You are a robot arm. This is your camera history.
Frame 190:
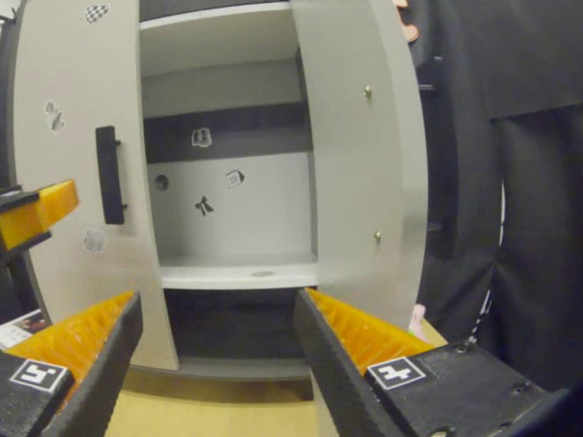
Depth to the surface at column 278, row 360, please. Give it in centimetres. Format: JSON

{"estimate_cm": 54.1}

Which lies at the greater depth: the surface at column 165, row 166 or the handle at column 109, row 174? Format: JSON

{"estimate": "surface at column 165, row 166"}

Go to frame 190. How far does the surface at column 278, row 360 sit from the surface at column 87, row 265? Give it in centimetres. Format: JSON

{"estimate_cm": 39.2}

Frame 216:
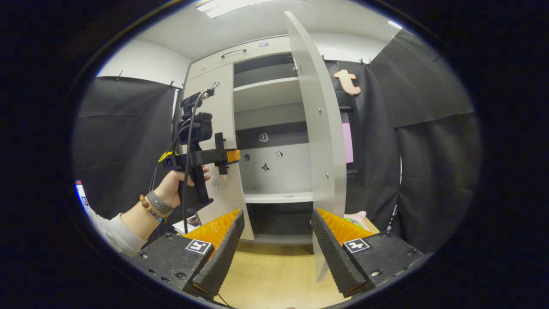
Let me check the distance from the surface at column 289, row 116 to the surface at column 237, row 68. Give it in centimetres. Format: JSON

{"estimate_cm": 33.0}

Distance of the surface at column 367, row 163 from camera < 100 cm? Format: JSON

{"estimate": true}

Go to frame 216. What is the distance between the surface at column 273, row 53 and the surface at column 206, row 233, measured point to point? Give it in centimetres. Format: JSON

{"estimate_cm": 56.2}

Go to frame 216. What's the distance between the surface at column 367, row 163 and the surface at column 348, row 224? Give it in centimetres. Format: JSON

{"estimate_cm": 84.7}

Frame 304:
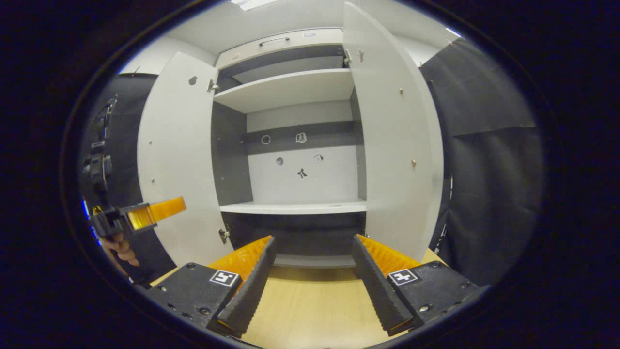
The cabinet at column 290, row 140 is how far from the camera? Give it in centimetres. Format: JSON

{"estimate_cm": 58.4}

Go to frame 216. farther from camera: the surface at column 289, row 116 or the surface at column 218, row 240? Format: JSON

{"estimate": "surface at column 289, row 116"}

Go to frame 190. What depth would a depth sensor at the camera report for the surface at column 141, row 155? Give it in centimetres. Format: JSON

{"estimate_cm": 35.1}

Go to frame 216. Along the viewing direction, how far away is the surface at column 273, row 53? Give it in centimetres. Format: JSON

{"estimate_cm": 35.4}

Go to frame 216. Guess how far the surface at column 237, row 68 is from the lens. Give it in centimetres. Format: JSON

{"estimate_cm": 42.5}

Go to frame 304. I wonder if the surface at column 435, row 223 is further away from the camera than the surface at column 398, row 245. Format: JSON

{"estimate": false}

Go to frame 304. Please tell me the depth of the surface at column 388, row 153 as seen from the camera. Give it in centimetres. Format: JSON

{"estimate_cm": 20.6}

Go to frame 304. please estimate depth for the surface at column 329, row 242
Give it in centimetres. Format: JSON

{"estimate_cm": 56.4}

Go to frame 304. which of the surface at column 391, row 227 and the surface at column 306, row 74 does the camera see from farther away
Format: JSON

{"estimate": "surface at column 306, row 74"}

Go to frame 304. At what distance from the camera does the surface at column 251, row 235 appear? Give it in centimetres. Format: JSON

{"estimate_cm": 56.9}

